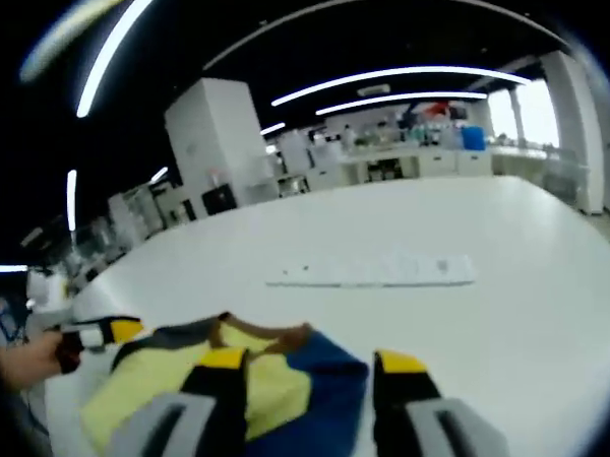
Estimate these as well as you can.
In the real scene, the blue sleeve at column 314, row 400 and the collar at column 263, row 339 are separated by 10.1 centimetres, point to point.
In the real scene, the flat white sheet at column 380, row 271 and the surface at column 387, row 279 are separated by 2.3 centimetres, point to point.
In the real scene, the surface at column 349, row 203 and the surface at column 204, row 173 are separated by 258.9 centimetres, point to point.
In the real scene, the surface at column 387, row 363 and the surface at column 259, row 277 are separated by 29.3 centimetres, point to point.
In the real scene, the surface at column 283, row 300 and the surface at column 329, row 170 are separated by 203.2 centimetres, point to point.
